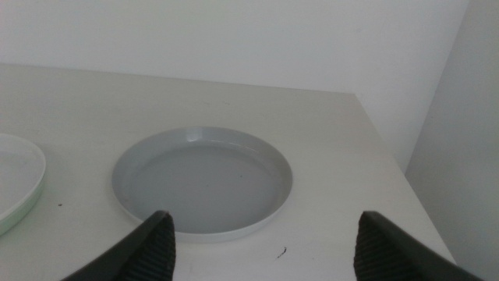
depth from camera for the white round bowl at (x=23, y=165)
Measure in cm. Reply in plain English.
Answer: The z-distance from the camera to the white round bowl at (x=23, y=165) is 38.7 centimeters.
